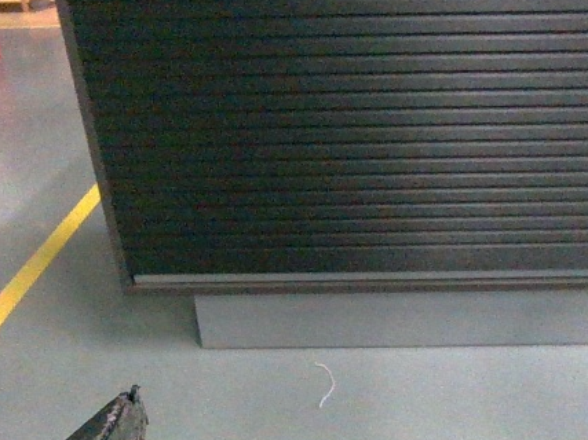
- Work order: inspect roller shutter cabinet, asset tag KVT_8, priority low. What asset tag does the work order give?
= The asset tag is KVT_8.
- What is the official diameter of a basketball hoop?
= A standard basketball hoop is 18 inches, or about 46 cm, across on the inside.
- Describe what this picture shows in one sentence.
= A dark, horizontally slatted shutter-like front stands above a grey base on a grey floor, with a yellow line to the left, a thin pale strand on the floor and a dark object at the bottom left edge.
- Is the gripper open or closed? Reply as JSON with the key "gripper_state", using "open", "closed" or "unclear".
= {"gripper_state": "unclear"}
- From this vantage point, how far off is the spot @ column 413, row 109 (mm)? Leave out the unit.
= 754
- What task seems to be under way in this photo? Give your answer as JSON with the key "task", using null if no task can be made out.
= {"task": null}
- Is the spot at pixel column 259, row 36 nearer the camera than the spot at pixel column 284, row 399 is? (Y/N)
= Y
